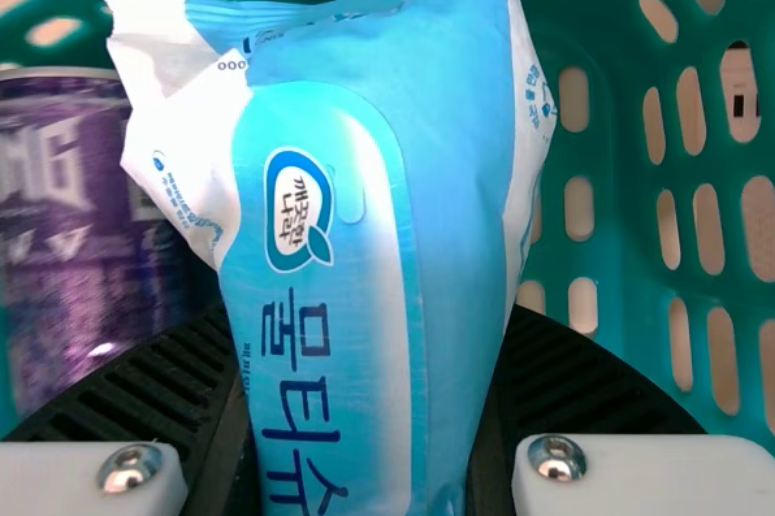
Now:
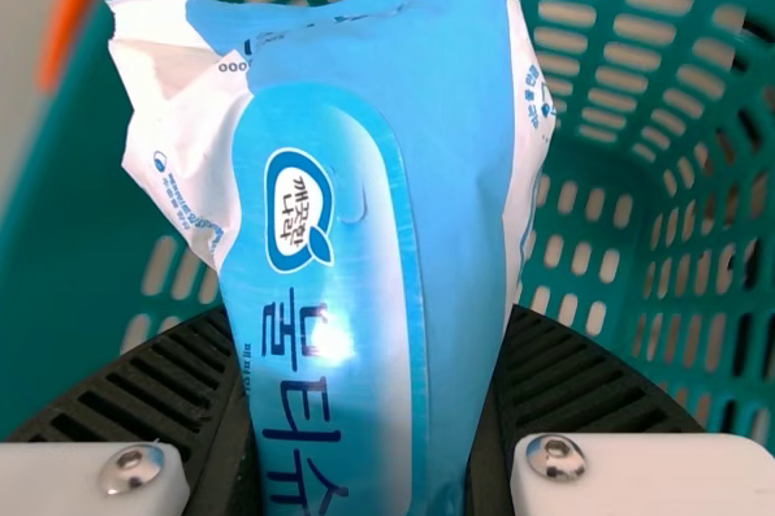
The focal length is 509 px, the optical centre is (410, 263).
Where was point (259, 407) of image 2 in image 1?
moved
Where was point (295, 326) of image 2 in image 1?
moved
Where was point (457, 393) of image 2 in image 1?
moved
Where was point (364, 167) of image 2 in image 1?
moved
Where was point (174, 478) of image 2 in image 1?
on the gripper
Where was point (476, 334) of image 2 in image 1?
moved
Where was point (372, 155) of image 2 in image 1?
moved
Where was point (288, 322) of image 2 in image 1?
moved
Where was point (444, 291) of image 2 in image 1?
moved
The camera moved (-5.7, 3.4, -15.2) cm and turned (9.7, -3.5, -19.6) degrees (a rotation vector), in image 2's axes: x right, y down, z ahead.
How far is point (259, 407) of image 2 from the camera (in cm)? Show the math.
In image 1: it moved, so can't triangulate
Depth by eye ≈ 8.5 cm
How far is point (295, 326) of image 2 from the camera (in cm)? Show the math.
In image 1: it moved, so can't triangulate
Depth by eye ≈ 8.2 cm
